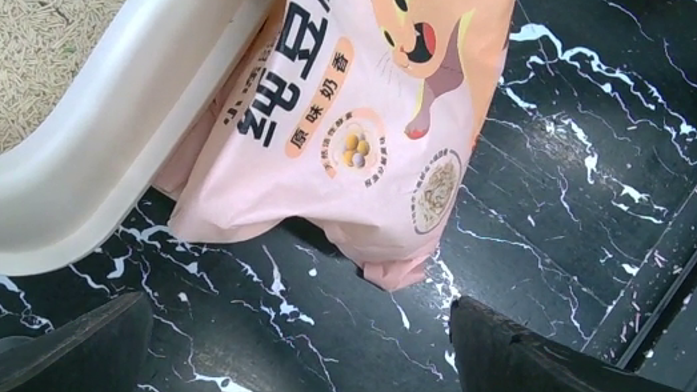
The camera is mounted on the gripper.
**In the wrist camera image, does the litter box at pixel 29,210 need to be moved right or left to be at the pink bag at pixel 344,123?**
right

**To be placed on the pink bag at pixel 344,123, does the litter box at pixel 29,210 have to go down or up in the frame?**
up

